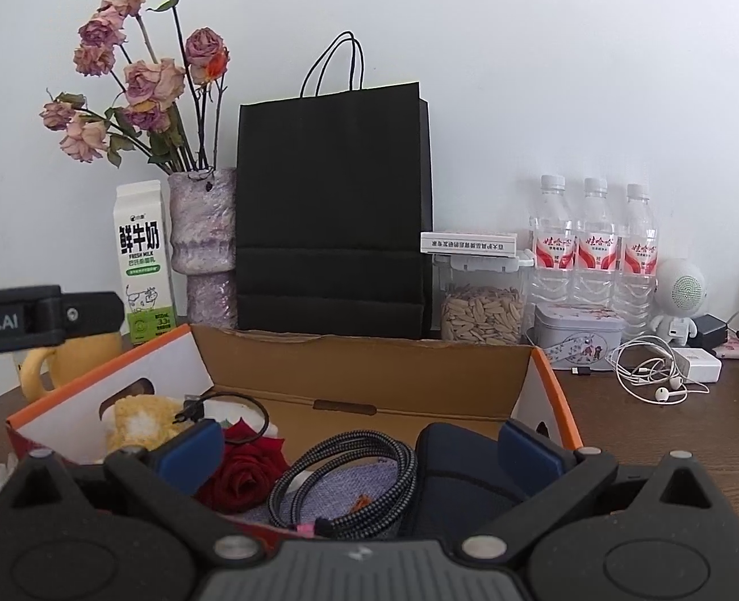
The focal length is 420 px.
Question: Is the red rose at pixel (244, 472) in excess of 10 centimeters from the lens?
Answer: yes

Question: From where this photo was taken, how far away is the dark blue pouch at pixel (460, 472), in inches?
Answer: 8.3

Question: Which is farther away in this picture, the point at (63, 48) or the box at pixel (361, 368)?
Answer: point at (63, 48)

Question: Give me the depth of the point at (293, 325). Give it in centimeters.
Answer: 55.0

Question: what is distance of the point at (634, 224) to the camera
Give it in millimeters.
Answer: 478

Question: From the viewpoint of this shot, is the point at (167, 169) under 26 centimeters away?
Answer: no

